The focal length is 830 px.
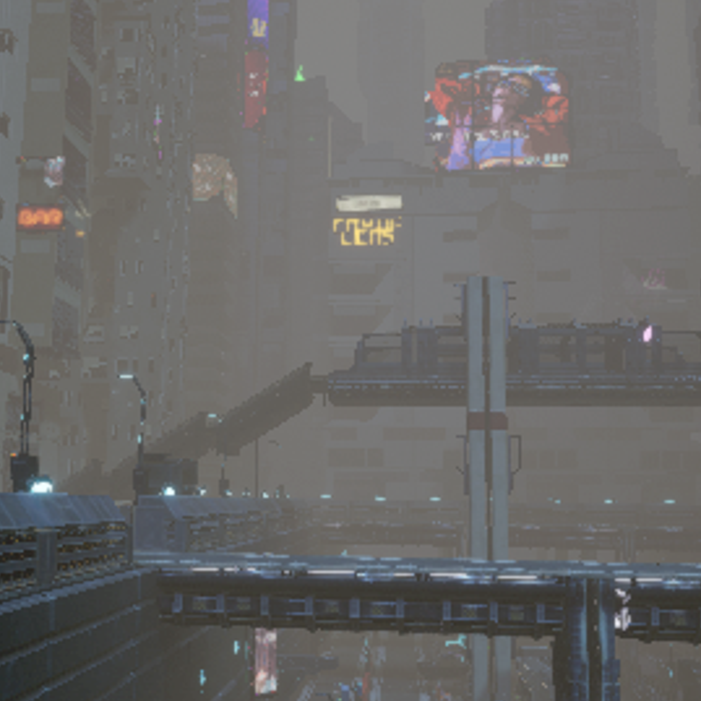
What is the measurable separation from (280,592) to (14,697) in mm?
10265

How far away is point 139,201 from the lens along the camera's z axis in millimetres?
76253

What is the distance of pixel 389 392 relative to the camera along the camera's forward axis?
5047 cm

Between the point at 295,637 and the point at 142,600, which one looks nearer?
the point at 142,600

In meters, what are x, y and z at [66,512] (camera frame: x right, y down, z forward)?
(-7.05, 4.00, 20.02)

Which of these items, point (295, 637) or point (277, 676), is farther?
point (295, 637)

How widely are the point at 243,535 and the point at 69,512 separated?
21.6 metres

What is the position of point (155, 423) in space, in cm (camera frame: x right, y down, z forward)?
(-1747, 653, 7244)

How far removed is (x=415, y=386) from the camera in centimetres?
5032

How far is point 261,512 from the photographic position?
153ft

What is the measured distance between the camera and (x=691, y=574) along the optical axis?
2408 cm

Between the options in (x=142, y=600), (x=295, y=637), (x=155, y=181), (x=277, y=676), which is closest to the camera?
(x=142, y=600)

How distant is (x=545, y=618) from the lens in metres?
24.1

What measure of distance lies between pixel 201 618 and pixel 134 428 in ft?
164

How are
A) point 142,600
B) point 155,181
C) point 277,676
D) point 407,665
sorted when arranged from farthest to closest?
1. point 155,181
2. point 407,665
3. point 277,676
4. point 142,600

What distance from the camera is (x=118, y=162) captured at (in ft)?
243

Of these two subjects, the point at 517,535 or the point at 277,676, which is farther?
the point at 517,535

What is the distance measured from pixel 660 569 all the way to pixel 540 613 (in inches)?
175

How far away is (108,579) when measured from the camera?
2101cm

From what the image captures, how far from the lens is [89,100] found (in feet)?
214

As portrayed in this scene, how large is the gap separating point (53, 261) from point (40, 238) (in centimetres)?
202

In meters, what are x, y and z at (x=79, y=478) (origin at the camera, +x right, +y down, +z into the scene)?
(-17.08, 8.04, 50.93)

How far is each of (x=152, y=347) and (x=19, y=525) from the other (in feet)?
189
